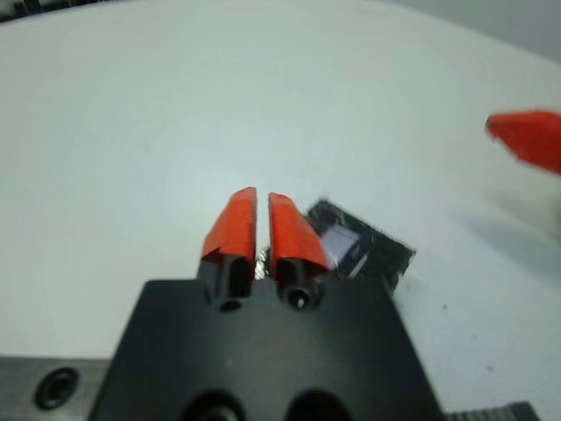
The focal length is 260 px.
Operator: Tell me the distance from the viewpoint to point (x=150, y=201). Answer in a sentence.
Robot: Its depth is about 17.7 cm.
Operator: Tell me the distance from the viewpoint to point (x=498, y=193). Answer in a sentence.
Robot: Its depth is about 21.1 cm.
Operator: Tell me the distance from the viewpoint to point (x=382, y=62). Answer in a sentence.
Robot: Its depth is about 35.6 cm.
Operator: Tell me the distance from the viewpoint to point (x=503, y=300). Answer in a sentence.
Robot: Its depth is about 15.2 cm.
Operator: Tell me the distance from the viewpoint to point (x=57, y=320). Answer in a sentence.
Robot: Its depth is about 12.6 cm.
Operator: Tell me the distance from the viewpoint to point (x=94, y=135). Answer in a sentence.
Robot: Its depth is about 21.3 cm.
